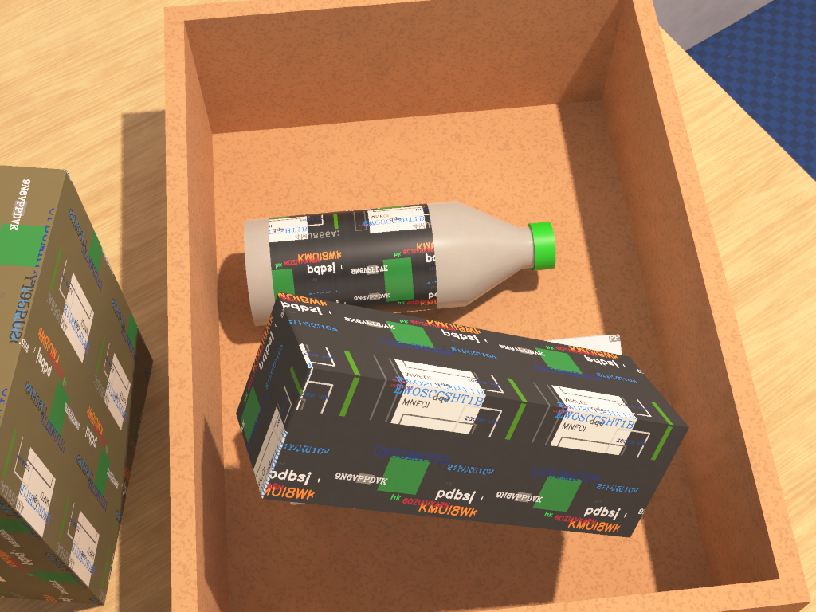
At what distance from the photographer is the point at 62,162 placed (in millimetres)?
822

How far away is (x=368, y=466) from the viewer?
52.1 cm

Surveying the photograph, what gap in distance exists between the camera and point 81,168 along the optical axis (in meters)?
0.82

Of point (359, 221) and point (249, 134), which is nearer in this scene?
point (359, 221)

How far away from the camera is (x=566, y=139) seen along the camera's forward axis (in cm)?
82.7

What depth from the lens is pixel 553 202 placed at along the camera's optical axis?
802 mm

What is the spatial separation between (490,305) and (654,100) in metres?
0.17

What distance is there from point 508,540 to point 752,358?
199mm

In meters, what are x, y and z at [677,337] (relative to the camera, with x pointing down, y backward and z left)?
(0.019, -0.703, -0.160)

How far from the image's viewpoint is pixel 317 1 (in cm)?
73.3

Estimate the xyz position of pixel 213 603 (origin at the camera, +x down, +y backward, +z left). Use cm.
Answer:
(15.4, -61.3, 10.1)

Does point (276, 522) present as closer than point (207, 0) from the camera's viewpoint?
Yes

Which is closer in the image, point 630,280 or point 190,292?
point 190,292

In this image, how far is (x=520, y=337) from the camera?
59.2 cm

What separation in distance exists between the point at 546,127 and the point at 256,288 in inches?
9.91

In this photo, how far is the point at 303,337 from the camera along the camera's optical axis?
508 mm

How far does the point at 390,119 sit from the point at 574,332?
8.11 inches
